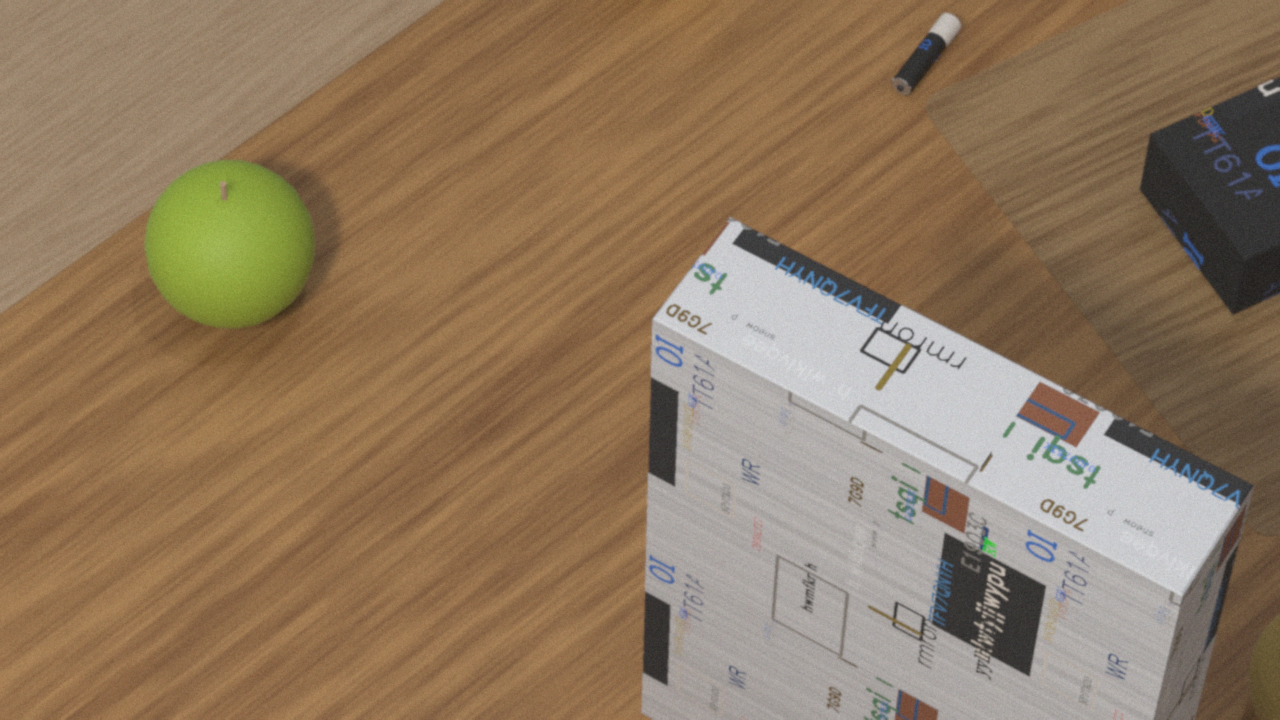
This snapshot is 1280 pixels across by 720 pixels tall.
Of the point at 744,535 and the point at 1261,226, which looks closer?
the point at 744,535

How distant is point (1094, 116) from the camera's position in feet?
6.072

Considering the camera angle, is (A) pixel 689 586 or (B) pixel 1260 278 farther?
(B) pixel 1260 278

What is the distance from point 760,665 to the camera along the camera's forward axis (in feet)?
5.228

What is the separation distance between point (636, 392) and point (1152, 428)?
0.711ft

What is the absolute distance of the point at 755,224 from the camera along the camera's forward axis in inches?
71.50

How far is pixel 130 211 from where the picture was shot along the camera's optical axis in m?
2.615

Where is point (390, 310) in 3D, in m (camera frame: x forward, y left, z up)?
(1.789, 0.106, 0.021)

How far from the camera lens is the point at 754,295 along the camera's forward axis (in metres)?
1.454

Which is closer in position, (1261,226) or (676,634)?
(676,634)

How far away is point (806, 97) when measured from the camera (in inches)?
73.03

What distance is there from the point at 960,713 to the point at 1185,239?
13.63 inches

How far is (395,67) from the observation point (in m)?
1.861

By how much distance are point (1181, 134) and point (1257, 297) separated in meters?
0.077

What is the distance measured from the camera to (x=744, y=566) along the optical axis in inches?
60.74

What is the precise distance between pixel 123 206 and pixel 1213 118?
0.996 meters

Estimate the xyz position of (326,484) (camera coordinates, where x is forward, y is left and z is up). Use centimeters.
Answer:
(174.0, 13.0, -5.2)
